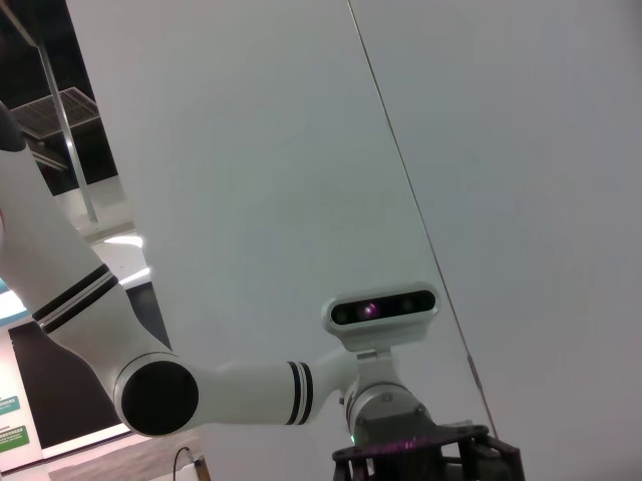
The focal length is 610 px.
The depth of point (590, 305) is 813 millimeters.
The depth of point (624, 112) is 823 millimeters.
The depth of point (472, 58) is 848 millimeters.
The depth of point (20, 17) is 2659 millimeters.
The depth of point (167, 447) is 2999 millimeters.
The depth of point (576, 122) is 830 millimeters.
